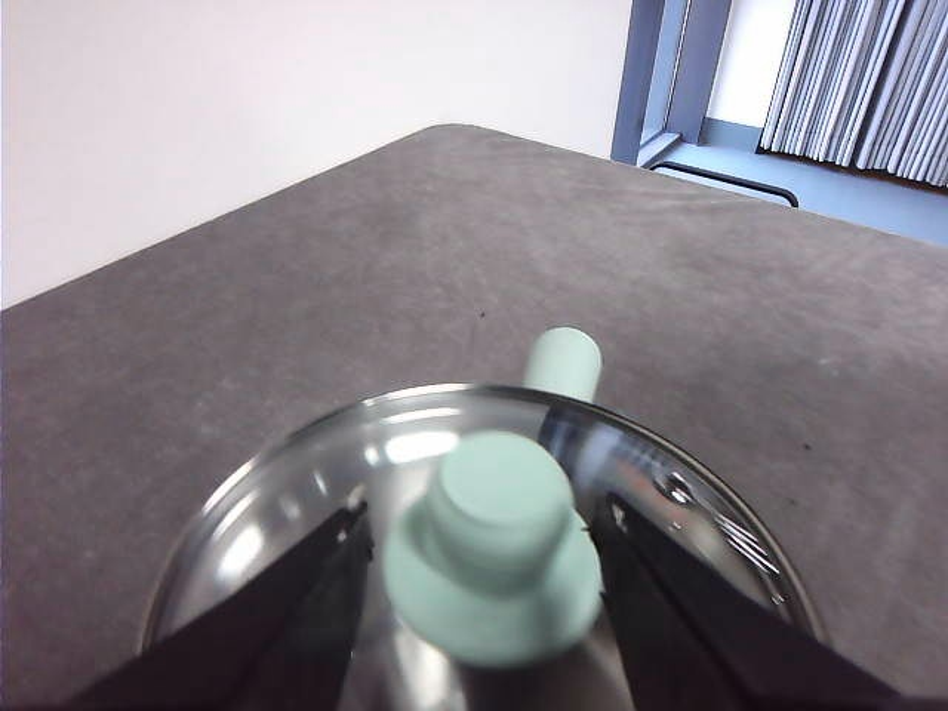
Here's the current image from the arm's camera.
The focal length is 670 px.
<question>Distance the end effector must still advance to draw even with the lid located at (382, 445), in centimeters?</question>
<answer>7.5 cm</answer>
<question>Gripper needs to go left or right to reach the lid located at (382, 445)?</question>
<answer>Left</answer>
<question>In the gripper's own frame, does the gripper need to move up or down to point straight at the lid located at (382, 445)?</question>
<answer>Down</answer>
